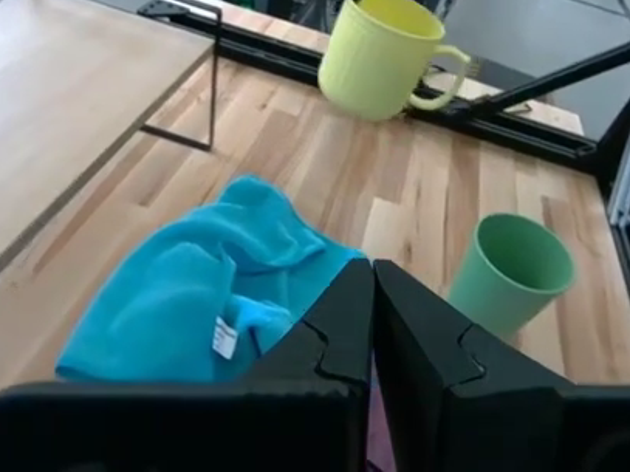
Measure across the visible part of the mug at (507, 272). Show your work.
Actual span ~ 7.5 cm
Edges: (469, 247), (550, 301)
Apparent span = sqrt((550 - 469)**2 + (301 - 247)**2) = 97 px
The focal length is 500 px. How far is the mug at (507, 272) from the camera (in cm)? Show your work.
Depth = focal length * actual span / apparent span = 500 * 7.5 / 97 = 38.7 cm
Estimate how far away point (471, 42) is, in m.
3.065
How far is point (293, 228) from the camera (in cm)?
51.8
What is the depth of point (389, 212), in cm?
59.5
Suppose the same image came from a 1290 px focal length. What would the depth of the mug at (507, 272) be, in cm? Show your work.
Depth = focal length * actual span / apparent span = 1290 * 7.5 / 97 = 99.7 cm
